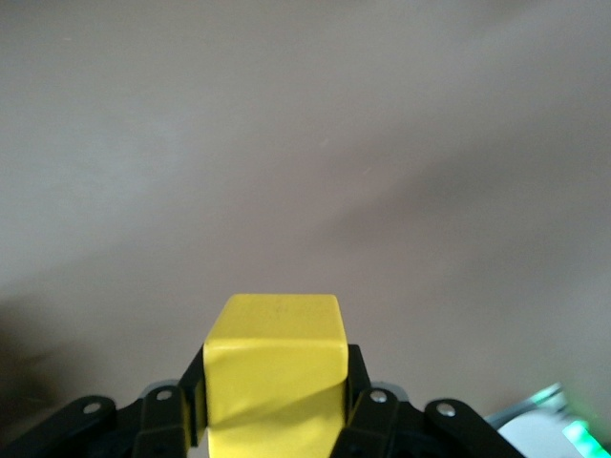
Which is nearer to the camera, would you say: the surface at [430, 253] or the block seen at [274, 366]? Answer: The block seen at [274, 366] is nearer.
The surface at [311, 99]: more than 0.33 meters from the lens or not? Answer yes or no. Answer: Yes.
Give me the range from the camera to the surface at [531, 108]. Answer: I'd say 48.3 centimeters.
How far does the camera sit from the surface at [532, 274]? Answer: I'd say 54.5 centimeters.
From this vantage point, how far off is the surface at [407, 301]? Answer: The depth is 53.9 centimeters.
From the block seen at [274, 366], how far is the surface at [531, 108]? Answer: I'd say 51.2 centimeters.
